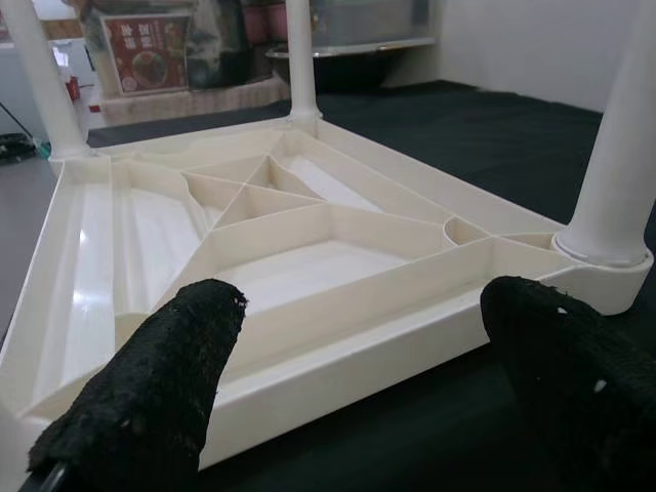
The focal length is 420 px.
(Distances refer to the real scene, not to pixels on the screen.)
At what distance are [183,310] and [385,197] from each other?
0.311 meters

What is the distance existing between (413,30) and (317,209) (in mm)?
790

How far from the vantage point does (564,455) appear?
70mm

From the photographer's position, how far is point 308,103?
594 mm

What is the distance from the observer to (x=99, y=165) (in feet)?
1.558

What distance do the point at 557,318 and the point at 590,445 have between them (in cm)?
2.1

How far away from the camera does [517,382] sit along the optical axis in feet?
0.282

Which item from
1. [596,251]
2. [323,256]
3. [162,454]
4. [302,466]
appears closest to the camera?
[162,454]

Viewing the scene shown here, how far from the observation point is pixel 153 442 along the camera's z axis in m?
0.061

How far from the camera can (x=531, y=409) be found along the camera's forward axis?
8.0cm

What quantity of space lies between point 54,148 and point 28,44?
0.108 meters

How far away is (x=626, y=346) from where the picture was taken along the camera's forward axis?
68mm

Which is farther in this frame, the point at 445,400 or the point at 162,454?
the point at 445,400

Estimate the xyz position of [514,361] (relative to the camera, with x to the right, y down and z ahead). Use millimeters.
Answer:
(38, 24, 87)

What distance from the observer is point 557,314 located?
76mm

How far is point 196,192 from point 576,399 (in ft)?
1.242

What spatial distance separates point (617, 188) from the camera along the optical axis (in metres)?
0.222

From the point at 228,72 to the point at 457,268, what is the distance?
3.360ft

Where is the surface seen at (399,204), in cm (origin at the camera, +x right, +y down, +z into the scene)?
(5.8, -3.6, 35.8)

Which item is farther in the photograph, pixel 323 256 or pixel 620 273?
pixel 323 256

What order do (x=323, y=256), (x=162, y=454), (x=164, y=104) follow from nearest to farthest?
(x=162, y=454)
(x=323, y=256)
(x=164, y=104)

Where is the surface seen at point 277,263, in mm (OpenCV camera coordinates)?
(-39, 13, 303)

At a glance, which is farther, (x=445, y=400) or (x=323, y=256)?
(x=323, y=256)
